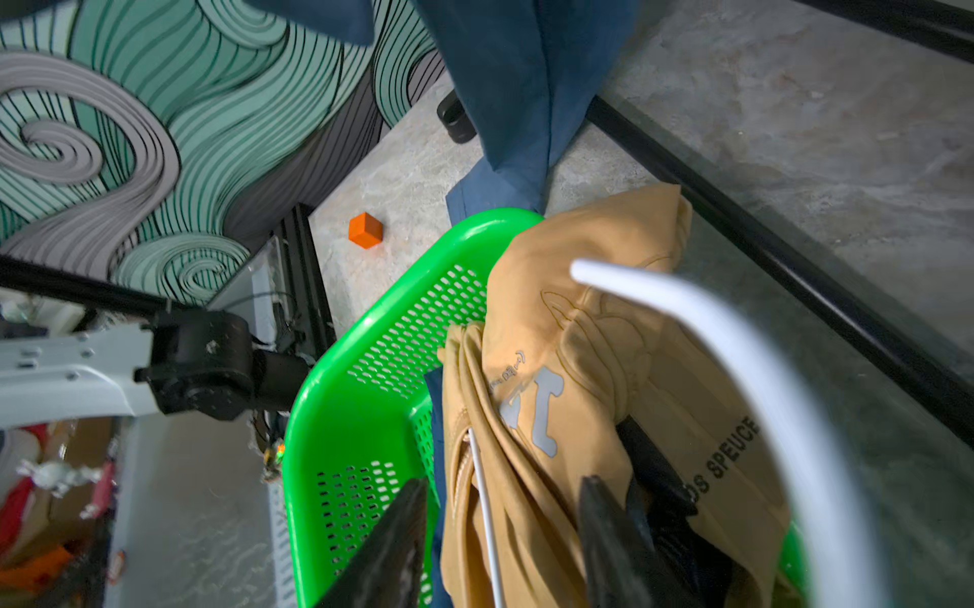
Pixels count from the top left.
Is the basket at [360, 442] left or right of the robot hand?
Left
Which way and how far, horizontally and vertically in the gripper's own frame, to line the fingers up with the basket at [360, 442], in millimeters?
Left: 122 mm and down: 152 mm
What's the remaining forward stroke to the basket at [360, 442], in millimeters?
Roughly 155 mm
